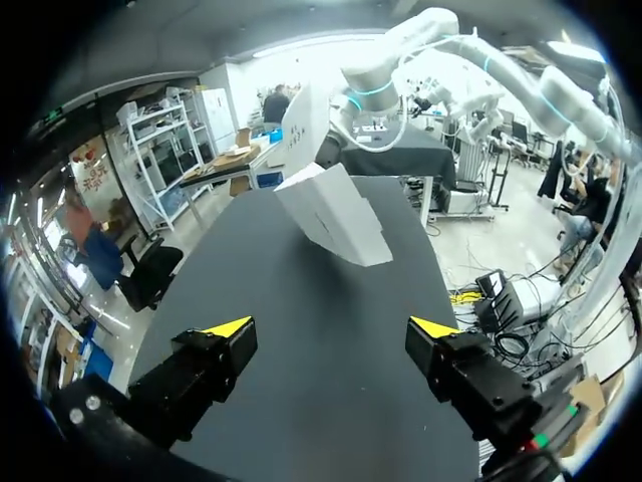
The spot at pixel (287, 394) and the spot at pixel (432, 209): which one is nearer to the camera? Format: JSON
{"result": "spot at pixel (287, 394)"}
Does the spot at pixel (206, 191) fall at a range of less than 100 centimetres from the camera? Format: JSON
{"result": false}
Work out how far the spot at pixel (256, 302) is from the camera's viewpoint. In centimeters, please. Format: JSON
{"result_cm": 41}
Which one is more in the foreground, the spot at pixel (359, 250) or the spot at pixel (236, 146)? Format: JSON
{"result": "spot at pixel (359, 250)"}
I'd like the distance from the camera to the spot at pixel (378, 173). In centimeters, please. Format: JSON
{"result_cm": 121}
